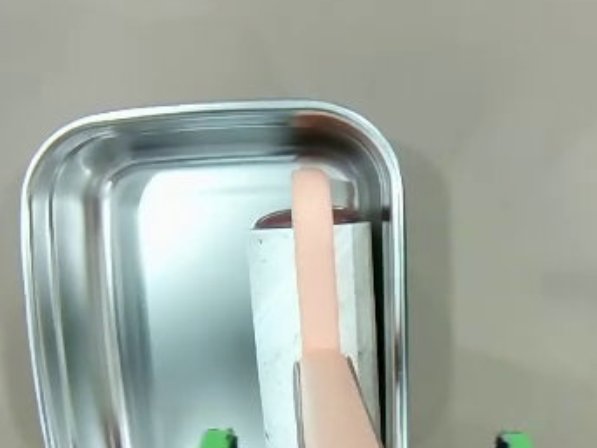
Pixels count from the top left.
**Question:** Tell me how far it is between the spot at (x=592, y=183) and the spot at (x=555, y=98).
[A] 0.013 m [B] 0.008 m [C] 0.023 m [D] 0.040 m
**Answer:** D

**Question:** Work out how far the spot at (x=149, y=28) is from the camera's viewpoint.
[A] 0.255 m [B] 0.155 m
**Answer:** A

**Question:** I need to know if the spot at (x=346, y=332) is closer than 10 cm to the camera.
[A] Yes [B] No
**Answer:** B

